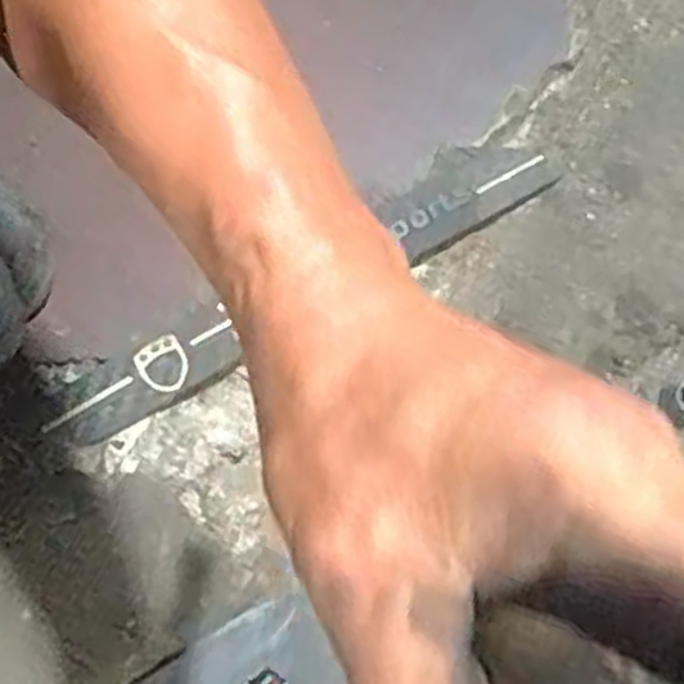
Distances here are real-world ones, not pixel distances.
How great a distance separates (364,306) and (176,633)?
1.161 ft

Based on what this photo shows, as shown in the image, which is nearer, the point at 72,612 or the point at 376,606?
the point at 376,606

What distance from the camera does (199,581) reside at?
49.9 cm

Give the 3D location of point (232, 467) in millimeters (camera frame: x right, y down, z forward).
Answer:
(-66, 73, 537)

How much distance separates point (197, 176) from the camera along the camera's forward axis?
0.215m

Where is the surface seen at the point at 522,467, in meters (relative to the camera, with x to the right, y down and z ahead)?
(0.031, 0.021, 0.163)

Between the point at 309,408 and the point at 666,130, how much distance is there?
49.9 centimetres

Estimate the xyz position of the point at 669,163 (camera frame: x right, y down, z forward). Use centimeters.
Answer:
(21.3, -11.8, 60.2)

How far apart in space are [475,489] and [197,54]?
128 mm

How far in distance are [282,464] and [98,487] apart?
346mm

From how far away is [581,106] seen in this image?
599 mm

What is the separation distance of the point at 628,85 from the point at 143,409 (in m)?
0.384

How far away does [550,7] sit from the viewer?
59.2 centimetres

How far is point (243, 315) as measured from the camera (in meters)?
0.207

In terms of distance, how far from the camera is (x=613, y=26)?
2.007 ft

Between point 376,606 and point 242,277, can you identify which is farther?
point 242,277

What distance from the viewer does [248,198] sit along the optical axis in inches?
8.27

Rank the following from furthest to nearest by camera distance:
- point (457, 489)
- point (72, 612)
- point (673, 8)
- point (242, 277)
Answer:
point (673, 8) → point (72, 612) → point (242, 277) → point (457, 489)

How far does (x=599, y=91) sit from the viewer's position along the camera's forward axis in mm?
603

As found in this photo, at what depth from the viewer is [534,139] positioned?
0.584m

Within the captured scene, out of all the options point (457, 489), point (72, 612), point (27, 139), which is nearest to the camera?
point (457, 489)

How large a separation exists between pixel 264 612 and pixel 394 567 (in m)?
0.384

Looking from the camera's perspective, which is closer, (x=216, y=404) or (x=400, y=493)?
(x=400, y=493)
